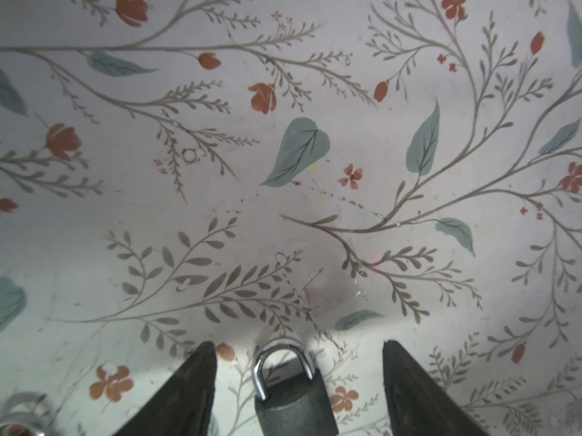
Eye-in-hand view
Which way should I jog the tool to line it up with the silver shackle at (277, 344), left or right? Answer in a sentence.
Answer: The lateral correction needed for the silver shackle at (277, 344) is to the left.
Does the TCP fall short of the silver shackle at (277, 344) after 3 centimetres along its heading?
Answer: nope
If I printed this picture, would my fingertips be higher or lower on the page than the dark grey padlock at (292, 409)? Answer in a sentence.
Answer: The fingertips are higher in the picture.
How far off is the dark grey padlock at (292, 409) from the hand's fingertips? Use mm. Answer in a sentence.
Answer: The dark grey padlock at (292, 409) is located 31 millimetres from the end effector's fingertips.
